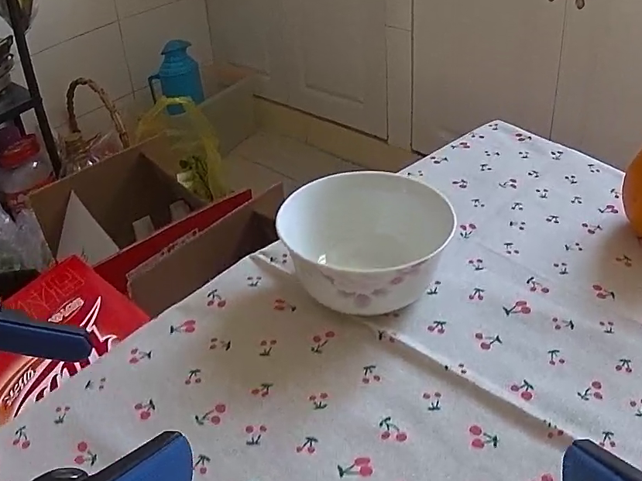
To centre the cherry-print cloth @ x=551, y=330, which direction would be counterproductive to pan, left or right?
Left
Is there more horizontal room between the cherry-print cloth @ x=551, y=330 and the right edge of the photo than between it and the left edge?
No
